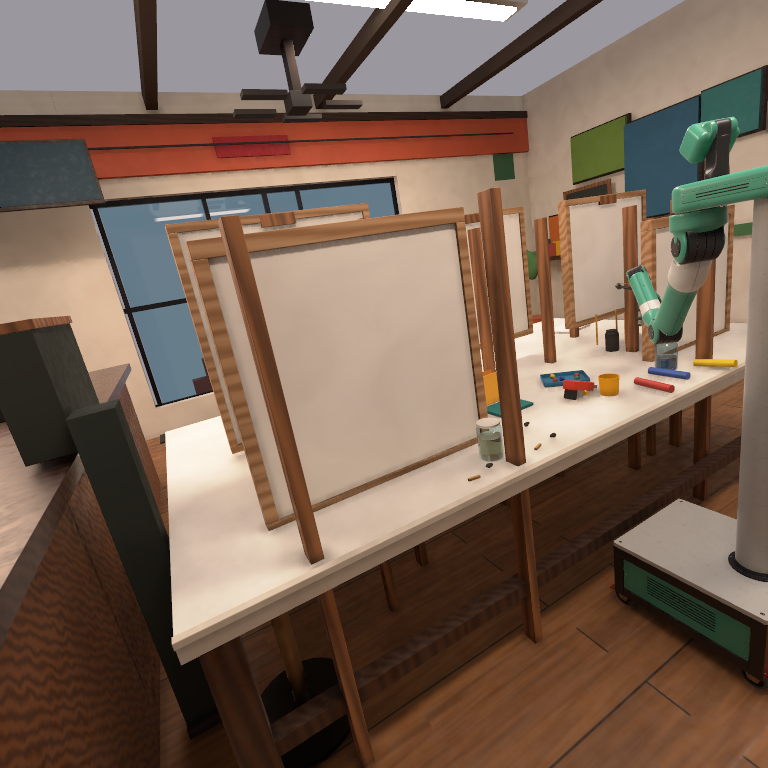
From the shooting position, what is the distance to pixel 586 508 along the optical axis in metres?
2.43

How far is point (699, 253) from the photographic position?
4.362 feet

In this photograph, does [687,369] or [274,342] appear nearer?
[274,342]

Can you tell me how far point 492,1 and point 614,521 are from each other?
4.77m

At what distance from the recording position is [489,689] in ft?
5.01

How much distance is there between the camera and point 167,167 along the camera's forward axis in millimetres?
4790

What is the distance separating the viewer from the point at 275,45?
3.57 meters

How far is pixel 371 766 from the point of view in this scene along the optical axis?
4.454 feet

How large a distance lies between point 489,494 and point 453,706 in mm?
813

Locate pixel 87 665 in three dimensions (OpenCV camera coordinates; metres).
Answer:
(-0.800, 0.759, 1.141)

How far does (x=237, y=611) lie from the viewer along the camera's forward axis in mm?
1009

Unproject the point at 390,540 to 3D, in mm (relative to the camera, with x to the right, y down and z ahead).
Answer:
(18, 437, 1180)

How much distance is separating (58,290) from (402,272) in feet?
15.74

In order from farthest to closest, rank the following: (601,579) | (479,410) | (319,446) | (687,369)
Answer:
1. (687,369)
2. (601,579)
3. (479,410)
4. (319,446)

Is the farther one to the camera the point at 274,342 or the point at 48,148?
the point at 48,148

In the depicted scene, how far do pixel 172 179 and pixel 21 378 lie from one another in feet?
14.96

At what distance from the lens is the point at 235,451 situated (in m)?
1.97

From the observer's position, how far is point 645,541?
1.68 m

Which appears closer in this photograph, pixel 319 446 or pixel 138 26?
pixel 319 446

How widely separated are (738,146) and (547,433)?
534.1 cm

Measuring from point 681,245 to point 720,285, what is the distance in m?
1.55

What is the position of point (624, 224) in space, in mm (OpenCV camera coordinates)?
(1338, -887, 2353)

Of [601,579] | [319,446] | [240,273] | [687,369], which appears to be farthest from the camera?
[687,369]
